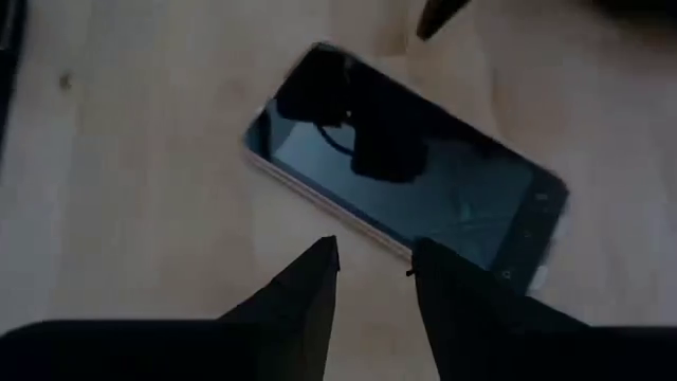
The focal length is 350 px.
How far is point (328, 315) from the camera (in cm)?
8.3
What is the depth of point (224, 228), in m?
0.166
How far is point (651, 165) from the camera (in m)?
0.192
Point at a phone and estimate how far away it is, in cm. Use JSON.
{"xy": [417, 179], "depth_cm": 17.7}
